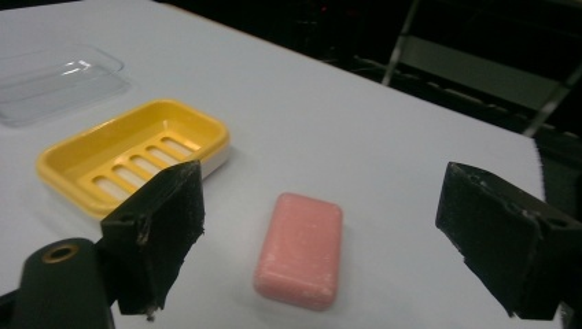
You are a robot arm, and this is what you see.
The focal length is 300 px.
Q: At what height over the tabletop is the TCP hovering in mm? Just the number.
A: 120
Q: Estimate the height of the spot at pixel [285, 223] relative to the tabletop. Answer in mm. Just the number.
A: 29
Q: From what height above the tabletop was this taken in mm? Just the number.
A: 197
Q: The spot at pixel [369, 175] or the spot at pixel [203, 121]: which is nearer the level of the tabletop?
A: spot at pixel [369, 175]
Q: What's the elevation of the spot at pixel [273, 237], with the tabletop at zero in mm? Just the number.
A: 28
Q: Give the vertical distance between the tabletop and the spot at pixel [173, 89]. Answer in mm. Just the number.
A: 0
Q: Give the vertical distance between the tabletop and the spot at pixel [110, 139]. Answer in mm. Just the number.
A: 24
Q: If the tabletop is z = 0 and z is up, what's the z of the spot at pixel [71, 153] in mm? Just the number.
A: 29
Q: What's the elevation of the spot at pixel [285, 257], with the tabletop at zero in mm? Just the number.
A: 29
